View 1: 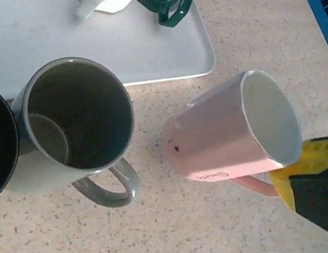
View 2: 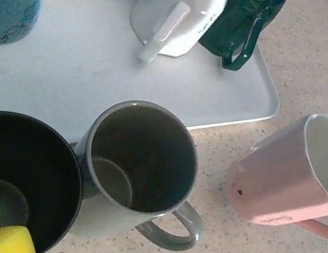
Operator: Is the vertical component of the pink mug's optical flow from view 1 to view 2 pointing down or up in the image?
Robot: Down
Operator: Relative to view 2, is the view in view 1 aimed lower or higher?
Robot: Lower
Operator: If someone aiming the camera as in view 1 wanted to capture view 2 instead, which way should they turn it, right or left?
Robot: Left
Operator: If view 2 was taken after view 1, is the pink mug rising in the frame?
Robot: No
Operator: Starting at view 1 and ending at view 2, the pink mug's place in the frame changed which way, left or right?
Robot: Right
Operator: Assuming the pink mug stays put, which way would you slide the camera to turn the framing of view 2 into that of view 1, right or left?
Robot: Right
